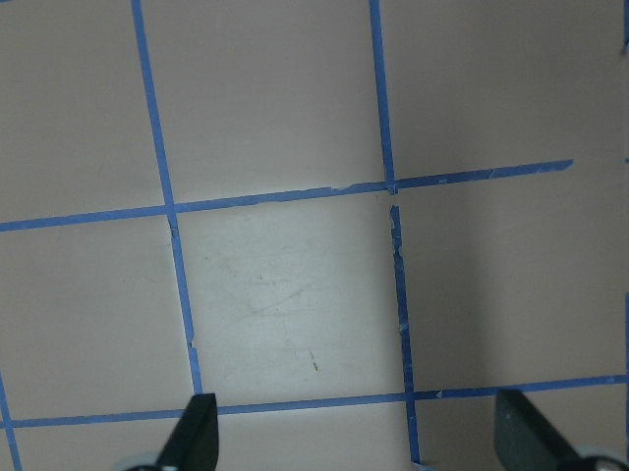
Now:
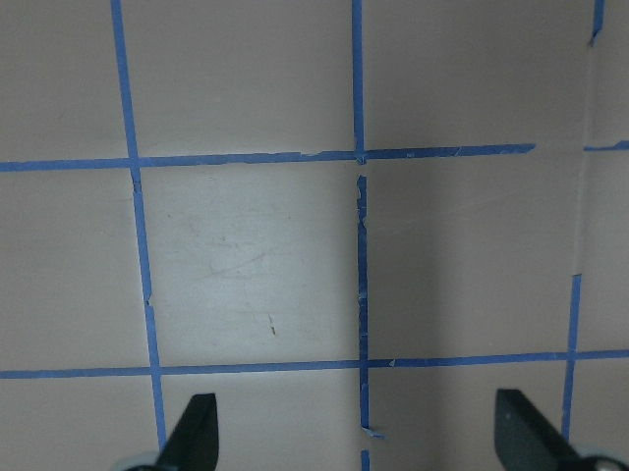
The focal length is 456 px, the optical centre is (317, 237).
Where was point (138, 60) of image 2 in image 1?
[168, 111]
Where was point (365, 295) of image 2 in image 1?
[406, 326]
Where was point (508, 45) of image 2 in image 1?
[536, 63]
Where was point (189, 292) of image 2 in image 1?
[230, 332]
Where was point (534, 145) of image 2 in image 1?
[571, 161]
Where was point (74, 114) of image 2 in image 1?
[111, 167]
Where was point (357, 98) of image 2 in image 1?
[384, 129]
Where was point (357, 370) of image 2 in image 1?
[403, 403]
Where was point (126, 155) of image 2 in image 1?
[162, 202]
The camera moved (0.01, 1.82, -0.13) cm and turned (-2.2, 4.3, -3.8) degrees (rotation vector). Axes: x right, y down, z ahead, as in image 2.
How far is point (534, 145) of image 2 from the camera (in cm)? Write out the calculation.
Same point in image 1: (571, 161)
Lens distortion: small
Without the rotation = (571, 161) rotated by (2.2, -4.3, 3.8) degrees = (534, 162)
Parallax in y = 162 − 145 = 17 px
Pixels from centre = 162 − 237 = -75 px
Depth = (focal length × move down − pixels from centre × move ahead) / parallax = (456 × 1.82 − (-75) × (-0.13)) / 17 = (829.92 − 9.75) / 17 = 820.17 / 17 = 48.2 cm
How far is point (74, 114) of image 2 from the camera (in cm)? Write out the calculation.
Same point in image 1: (111, 167)
Lens distortion: small
Without the rotation = (111, 167) rotated by (2.2, -4.3, 3.8) degrees = (73, 131)
Parallax in y = 131 − 114 = 17 px
Pixels from centre = 131 − 237 = -106 px
Depth = (focal length × move down − pixels from centre × move ahead) / parallax = (456 × 1.82 − (-106) × (-0.13)) / 17 = (829.92 − 13.78) / 17 = 816.14 / 17 = 48.0 cm
